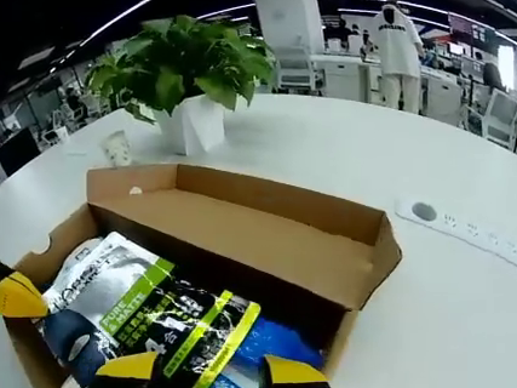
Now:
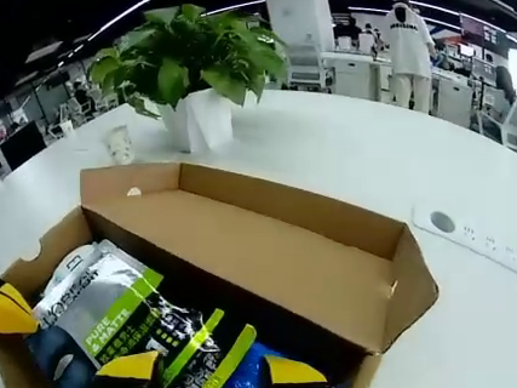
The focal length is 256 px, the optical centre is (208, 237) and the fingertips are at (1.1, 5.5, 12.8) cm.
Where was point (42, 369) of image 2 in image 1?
[55, 351]
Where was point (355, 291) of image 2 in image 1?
[337, 266]
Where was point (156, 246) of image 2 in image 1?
[168, 235]
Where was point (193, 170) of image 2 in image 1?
[189, 170]
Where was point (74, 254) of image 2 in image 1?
[82, 246]
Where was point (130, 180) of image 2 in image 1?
[132, 179]
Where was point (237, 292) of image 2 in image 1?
[243, 270]
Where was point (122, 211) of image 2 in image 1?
[128, 206]
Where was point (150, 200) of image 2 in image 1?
[151, 198]
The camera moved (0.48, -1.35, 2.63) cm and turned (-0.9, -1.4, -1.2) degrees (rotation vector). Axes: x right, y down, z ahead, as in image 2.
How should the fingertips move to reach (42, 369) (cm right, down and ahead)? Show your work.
Same point in image 1: (55, 351)
Lens distortion: too large to triangulate
Estimated depth ≈ 13.9 cm
Right of the camera ≈ -12.0 cm
Down from the camera ≈ 9.6 cm
Offset = (right, down, depth) - fingertips = (-12.0, 9.6, 13.9) - (1.1, 5.5, 12.8) = (-13.1, 4.1, 1.1) cm
Between the fingers? no
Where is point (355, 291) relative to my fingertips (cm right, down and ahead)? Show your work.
Same point in image 1: (337, 266)
Lens distortion: too large to triangulate
Estimated depth ≈ 13.9 cm
Right of the camera ≈ 9.2 cm
Down from the camera ≈ 3.4 cm
Offset = (right, down, depth) - fingertips = (9.2, 3.4, 13.9) - (1.1, 5.5, 12.8) = (8.1, -2.1, 1.1) cm
Between the fingers? no
